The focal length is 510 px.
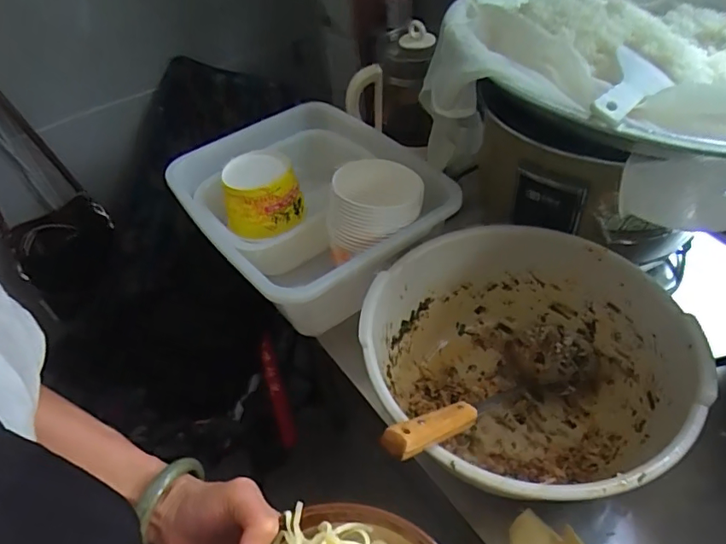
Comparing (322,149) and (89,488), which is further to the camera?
(322,149)

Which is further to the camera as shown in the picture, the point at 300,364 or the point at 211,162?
the point at 300,364

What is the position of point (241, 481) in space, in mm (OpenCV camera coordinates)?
(-82, 142, 345)

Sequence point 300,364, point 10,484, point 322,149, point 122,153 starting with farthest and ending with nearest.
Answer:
point 300,364 > point 122,153 > point 322,149 > point 10,484

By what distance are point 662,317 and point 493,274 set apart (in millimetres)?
195

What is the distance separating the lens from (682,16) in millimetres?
670

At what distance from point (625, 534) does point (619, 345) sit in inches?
7.82

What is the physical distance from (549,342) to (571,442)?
0.13m

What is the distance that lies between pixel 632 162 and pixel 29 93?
50.06 inches

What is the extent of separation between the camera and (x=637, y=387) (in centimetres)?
55.5

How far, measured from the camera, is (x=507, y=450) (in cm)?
56.2

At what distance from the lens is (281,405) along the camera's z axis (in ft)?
3.79

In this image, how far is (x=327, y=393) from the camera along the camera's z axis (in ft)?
4.98

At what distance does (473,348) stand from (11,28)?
1.20 m

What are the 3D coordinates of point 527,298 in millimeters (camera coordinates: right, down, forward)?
(214, 35, 664)

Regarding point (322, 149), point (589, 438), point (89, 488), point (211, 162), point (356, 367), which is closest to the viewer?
point (89, 488)

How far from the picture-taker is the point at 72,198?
124.7cm

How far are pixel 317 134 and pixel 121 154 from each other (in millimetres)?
692

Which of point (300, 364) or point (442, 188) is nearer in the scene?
point (442, 188)

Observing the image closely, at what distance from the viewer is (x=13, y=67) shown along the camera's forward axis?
3.796 feet

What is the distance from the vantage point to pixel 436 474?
560mm

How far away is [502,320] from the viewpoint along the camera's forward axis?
68.5 centimetres

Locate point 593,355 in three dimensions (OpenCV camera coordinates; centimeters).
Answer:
(27.6, 10.1, 61.1)
